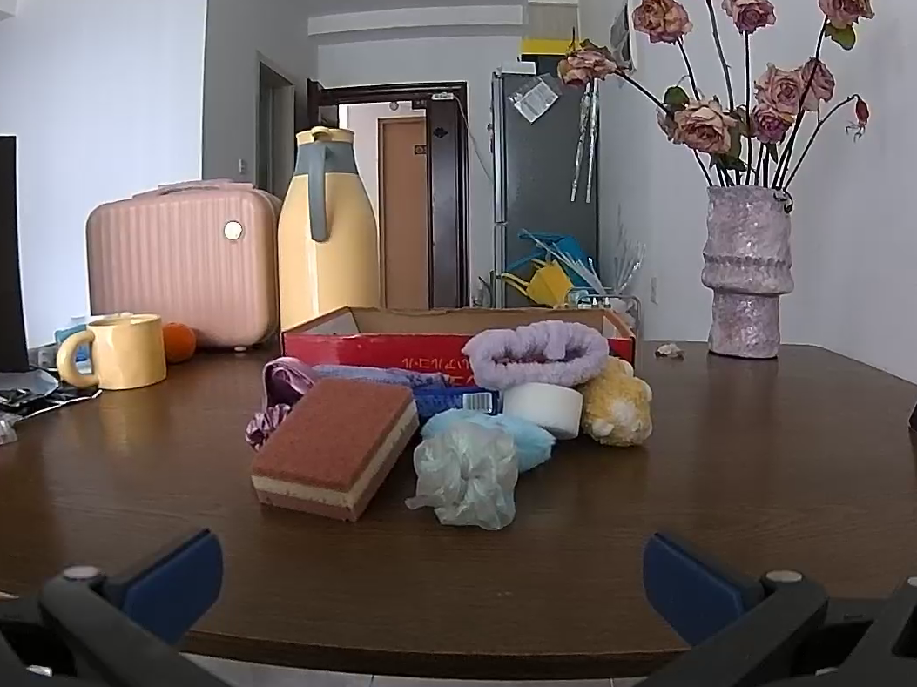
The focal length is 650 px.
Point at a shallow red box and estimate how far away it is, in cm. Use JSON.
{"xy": [382, 346], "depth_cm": 58.7}
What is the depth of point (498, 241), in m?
3.453
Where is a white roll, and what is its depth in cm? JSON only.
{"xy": [543, 407], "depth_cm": 45.8}
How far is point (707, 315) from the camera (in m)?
1.599
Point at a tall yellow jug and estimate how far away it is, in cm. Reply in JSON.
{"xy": [327, 242], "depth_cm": 81.5}
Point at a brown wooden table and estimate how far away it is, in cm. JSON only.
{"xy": [739, 503], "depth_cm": 36.8}
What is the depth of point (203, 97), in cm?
282.9
